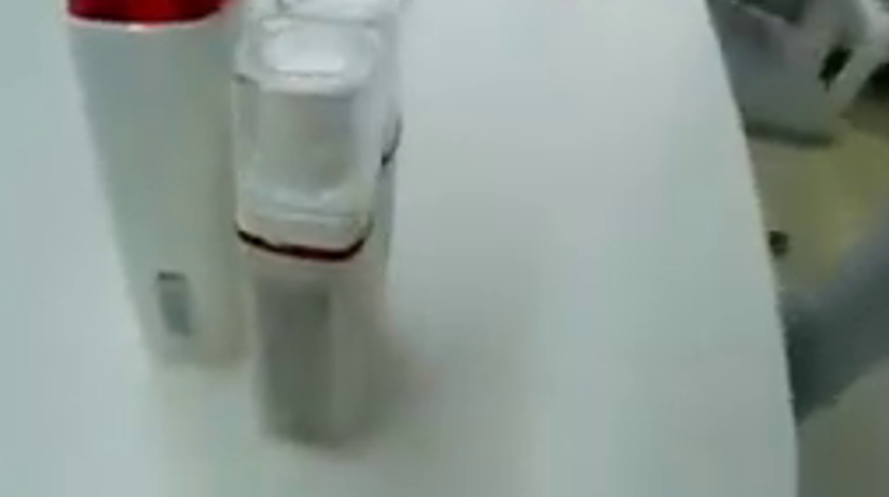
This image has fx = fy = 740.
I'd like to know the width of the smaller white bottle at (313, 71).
3.1 cm

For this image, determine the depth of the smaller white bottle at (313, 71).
13.5 cm

